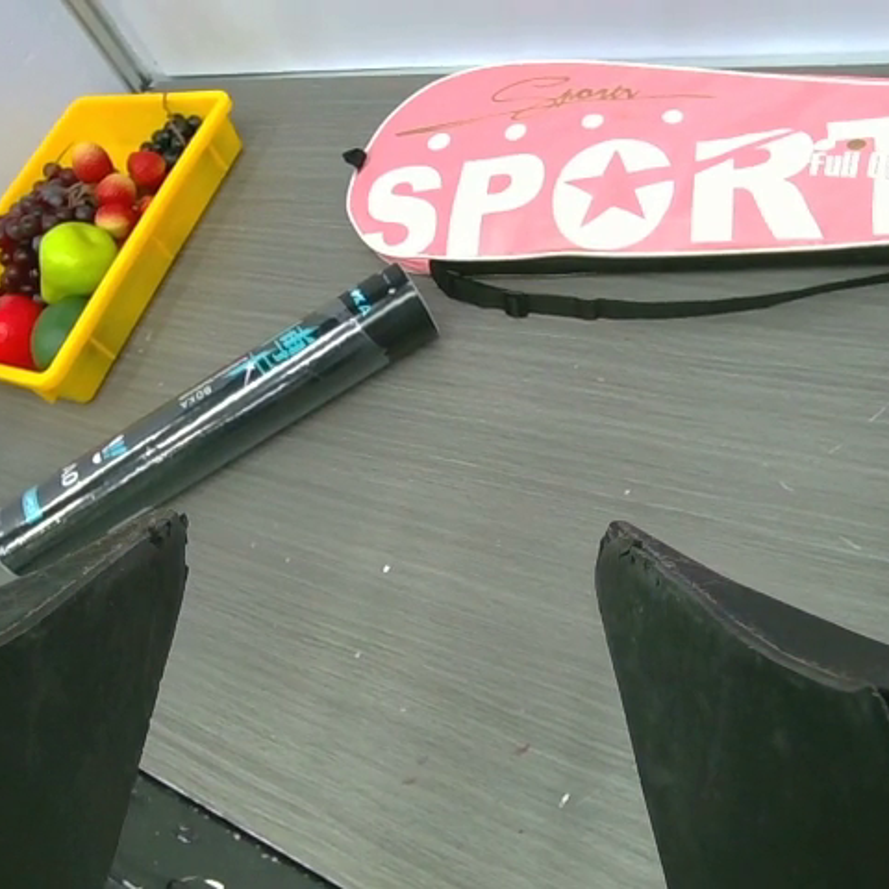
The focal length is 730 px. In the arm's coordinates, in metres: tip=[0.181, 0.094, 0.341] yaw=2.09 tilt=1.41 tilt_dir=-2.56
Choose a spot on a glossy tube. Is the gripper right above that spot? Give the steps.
Glossy tube: pixel (380, 319)
Going straight down, the gripper lands at: (589, 743)
Error right in the image ≈ -0.110 m
Error up in the image ≈ 0.293 m
Image right, in the arm's axes = (cos(yaw), sin(yaw)) = (cos(2.09), sin(2.09)) = (-0.496, 0.868)
Image up, in the arm's axes = (-sin(yaw), cos(yaw)) = (-0.868, -0.496)
Move = error right * image right + error up * image up = -0.110 * (-0.496, 0.868) + 0.293 * (-0.868, -0.496) = (-0.200, -0.241) m
Target = tip + move = (0.181, 0.094) + (-0.200, -0.241) = (-0.019, -0.147) m
Distance to move = sqrt((-0.200)^2 + (-0.241)^2) = 0.313 m
Lined up (within 0.02 m)? 0.313 >= 0.02, so no
